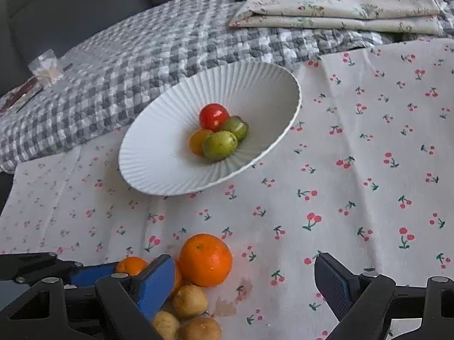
### Would a gripper nudging the white ribbed bowl at x=156, y=161 straight to the image's vertical midline push it left or right?
Right.

### In pixel coordinates with the origin at the top-left and y increasing downward, which has the larger y value: the red tomato at x=213, y=115 or the larger orange at x=206, y=258?
The larger orange.

